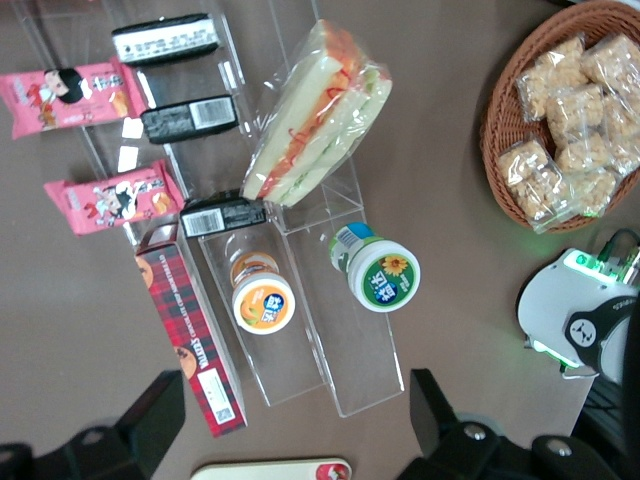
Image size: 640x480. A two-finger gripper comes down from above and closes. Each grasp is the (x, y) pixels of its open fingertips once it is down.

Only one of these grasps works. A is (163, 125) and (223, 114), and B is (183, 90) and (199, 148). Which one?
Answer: B

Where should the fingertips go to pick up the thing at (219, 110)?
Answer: [[185, 88], [202, 149]]

